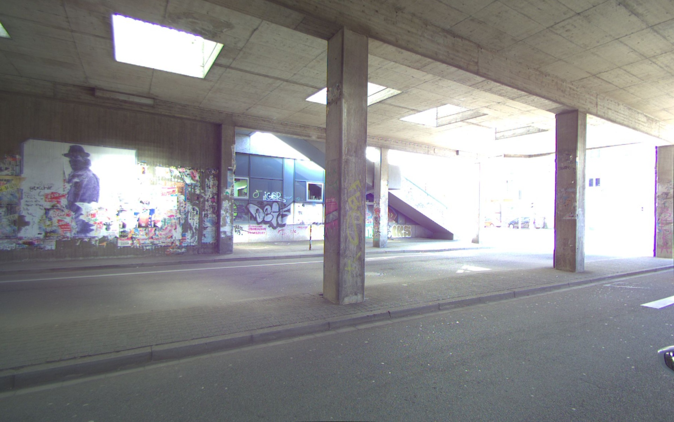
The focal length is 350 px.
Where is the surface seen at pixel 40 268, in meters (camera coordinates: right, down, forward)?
(-7.65, 1.34, 8.83)

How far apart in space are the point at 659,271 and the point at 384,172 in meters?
9.98

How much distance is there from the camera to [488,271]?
27.4 ft

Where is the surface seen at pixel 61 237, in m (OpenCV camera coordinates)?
(-8.11, 0.68, 10.07)

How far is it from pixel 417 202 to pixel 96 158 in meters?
14.9

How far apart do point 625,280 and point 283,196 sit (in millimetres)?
13472

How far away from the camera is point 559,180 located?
363 inches

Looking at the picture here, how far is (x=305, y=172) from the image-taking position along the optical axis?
58.9 ft

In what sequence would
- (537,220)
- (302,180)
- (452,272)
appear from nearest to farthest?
(452,272), (302,180), (537,220)

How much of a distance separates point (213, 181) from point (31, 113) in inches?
202

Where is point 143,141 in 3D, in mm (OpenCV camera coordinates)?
(-6332, -2209, 11128)

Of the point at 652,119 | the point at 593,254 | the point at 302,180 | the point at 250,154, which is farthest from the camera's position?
the point at 302,180

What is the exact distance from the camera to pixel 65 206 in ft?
33.2

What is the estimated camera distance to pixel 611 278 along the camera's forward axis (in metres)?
8.34

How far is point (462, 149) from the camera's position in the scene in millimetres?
18815

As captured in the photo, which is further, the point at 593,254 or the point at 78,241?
the point at 593,254

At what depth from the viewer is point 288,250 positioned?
13.0 m

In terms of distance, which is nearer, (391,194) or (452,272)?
(452,272)

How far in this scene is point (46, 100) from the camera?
9825 millimetres

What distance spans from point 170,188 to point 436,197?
16.8 metres

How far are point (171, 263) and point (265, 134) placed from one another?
28.2ft

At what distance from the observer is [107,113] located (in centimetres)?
1062

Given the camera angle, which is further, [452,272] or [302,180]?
[302,180]
